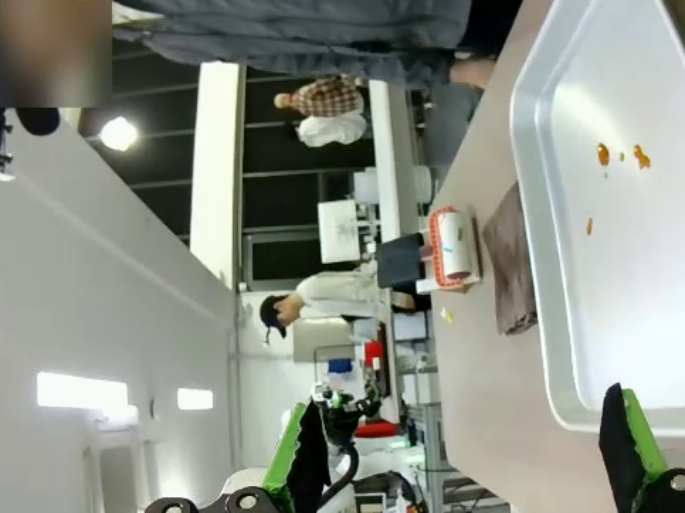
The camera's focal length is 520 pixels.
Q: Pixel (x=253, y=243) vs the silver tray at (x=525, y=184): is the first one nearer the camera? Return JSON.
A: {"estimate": false}
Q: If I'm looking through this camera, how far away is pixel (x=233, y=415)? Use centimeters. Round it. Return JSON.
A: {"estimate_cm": 553}
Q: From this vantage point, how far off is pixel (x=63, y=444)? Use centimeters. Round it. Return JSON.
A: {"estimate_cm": 233}
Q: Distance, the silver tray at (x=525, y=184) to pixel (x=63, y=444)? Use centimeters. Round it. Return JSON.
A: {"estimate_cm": 268}
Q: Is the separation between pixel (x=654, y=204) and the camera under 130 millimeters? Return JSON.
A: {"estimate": false}
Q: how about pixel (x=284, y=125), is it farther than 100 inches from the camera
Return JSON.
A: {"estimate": true}
